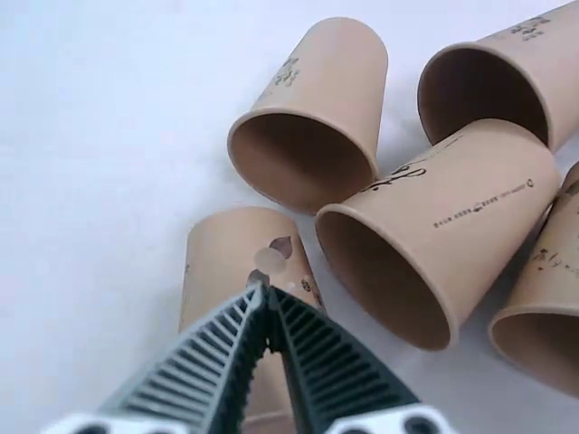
What's the camera's distance to point [456, 188]? Answer in m. Tell me briefly. -> Point [456, 188] is at a depth of 0.149 meters.
What's the camera's distance to point [504, 243]? Answer in m. Tell me briefly. -> Point [504, 243] is at a depth of 0.150 meters.
What's the camera's distance to point [72, 156]? Answer in m. Tell me briefly. -> Point [72, 156] is at a depth of 0.269 meters.
What's the camera's distance to point [198, 113]? Answer in m. Tell me briefly. -> Point [198, 113] is at a depth of 0.267 meters.
